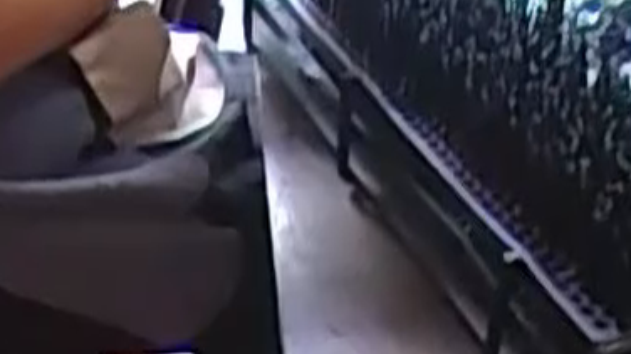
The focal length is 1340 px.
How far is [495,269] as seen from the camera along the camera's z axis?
719 millimetres

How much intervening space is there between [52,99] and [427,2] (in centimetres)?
28.6

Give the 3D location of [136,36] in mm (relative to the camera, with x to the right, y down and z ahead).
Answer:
(-135, -107, 1019)

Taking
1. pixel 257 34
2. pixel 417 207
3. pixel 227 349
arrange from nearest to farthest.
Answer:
1. pixel 417 207
2. pixel 257 34
3. pixel 227 349

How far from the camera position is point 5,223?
0.944m

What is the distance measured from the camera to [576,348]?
65.2 cm

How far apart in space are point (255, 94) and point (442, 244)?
341mm

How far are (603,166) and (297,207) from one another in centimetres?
27.2

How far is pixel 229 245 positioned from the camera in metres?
0.985

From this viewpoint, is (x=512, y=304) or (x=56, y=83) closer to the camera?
(x=512, y=304)

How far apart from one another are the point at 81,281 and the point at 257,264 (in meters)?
0.130

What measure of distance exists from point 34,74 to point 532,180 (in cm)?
38.9

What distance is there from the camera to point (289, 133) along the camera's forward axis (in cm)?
101.7

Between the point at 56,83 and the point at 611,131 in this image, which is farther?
the point at 56,83

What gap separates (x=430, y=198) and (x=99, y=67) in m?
0.328

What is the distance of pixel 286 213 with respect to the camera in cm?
87.4

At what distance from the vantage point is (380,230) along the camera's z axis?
85.7 centimetres

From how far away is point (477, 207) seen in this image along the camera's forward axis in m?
0.762

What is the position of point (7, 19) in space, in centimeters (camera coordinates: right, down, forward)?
(-19.7, -10.1, 86.3)

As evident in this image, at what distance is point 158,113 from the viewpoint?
105.7cm

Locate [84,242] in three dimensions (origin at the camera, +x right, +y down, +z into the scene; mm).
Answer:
(-164, 46, 957)

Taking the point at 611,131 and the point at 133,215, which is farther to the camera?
the point at 133,215

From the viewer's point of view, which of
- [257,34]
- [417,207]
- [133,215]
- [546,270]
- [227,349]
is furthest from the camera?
[227,349]
